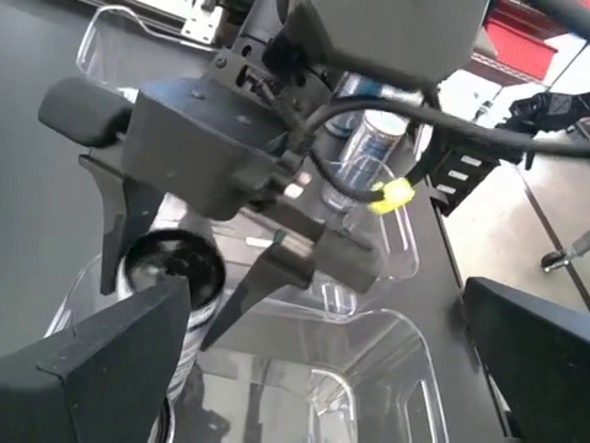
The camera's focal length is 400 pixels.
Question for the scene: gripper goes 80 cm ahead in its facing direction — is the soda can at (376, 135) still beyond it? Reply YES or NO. NO
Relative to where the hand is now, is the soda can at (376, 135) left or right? To reach the soda can at (376, 135), the hand has to go right.
